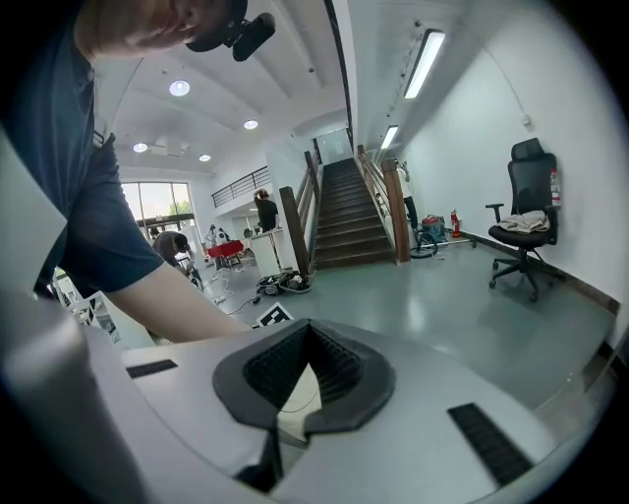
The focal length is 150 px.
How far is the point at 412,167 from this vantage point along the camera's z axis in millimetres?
3208

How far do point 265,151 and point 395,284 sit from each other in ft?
7.82

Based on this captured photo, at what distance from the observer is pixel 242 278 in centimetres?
273.8

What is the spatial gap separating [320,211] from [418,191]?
2641 millimetres

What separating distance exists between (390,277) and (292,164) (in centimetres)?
257.4

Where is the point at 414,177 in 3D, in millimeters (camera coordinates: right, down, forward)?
(2678, -1847, 3275)

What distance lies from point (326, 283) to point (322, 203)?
2.31m

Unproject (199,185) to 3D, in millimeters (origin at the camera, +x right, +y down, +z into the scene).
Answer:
(-5998, -3272, 6393)

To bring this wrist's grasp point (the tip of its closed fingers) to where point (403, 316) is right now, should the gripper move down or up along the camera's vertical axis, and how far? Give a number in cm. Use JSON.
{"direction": "down", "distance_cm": 43.9}

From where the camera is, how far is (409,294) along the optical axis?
43.99 inches

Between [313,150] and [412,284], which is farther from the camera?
[313,150]

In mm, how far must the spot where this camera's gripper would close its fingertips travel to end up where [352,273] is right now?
1859

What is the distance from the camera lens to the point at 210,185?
703.9 centimetres

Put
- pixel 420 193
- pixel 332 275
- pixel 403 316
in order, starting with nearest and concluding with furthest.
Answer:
1. pixel 403 316
2. pixel 332 275
3. pixel 420 193

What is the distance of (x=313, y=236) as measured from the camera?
2.73m

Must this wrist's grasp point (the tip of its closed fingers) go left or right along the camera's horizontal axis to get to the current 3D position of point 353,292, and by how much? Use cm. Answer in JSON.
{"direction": "right", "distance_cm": 40.9}

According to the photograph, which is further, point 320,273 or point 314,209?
point 314,209

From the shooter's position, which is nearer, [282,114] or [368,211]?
[368,211]

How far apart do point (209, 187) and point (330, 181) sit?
696.0 centimetres

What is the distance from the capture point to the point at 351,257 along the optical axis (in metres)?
2.08

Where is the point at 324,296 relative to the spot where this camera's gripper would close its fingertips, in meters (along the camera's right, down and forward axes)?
(0.129, 0.448, 1.365)

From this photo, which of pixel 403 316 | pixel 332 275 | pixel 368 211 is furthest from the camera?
pixel 368 211

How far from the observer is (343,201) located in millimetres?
3241

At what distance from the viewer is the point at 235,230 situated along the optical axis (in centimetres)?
809.6

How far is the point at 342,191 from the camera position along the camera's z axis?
3.57 m

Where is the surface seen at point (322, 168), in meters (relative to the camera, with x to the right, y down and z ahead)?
(0.382, -2.995, 5.267)

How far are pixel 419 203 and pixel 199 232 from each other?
8961 mm
